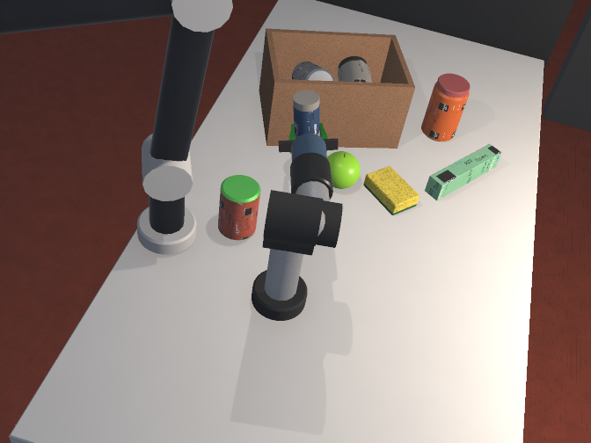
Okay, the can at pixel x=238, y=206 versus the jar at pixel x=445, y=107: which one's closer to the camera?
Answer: can
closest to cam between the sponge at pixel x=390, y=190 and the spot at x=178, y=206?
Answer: spot at x=178, y=206
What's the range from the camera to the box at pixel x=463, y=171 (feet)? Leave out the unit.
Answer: 5.1
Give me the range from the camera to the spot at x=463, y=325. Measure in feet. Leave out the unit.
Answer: 4.3
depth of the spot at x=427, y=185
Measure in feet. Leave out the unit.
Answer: 5.1
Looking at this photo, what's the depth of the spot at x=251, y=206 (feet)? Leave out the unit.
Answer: 4.4
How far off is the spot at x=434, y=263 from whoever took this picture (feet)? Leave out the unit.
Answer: 4.6
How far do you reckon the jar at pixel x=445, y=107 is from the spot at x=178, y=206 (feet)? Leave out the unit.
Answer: 2.2
